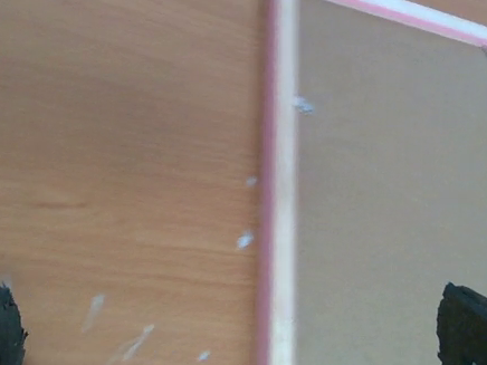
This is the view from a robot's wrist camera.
Q1. Moving 0.4 meters along the pointing direction, do the gripper's fingertips undershoot the backing board seen at (430, 171)? Yes or no?
A1. No.

Q2. is the robot hand on the right or left of the backing board seen at (430, 171) in this shot?
A2. Left.

